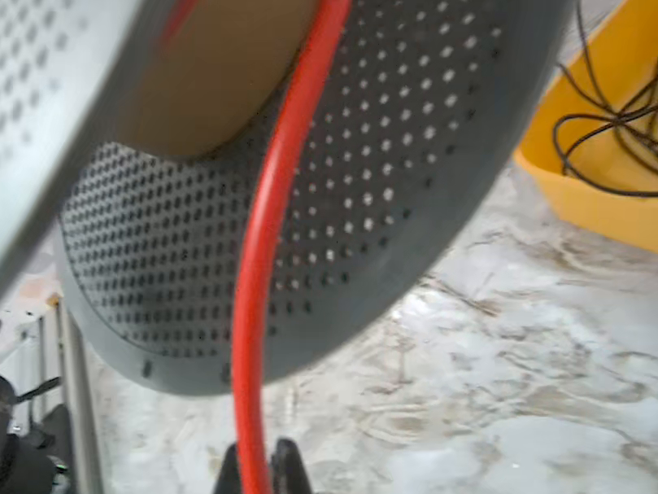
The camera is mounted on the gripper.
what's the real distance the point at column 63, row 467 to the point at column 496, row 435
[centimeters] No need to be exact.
40 centimeters
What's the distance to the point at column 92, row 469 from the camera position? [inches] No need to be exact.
21 inches
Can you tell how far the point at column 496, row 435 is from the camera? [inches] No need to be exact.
15 inches
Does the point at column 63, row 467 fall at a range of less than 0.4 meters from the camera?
No
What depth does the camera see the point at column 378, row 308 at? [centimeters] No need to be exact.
10 centimeters
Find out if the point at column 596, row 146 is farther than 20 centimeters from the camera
Yes
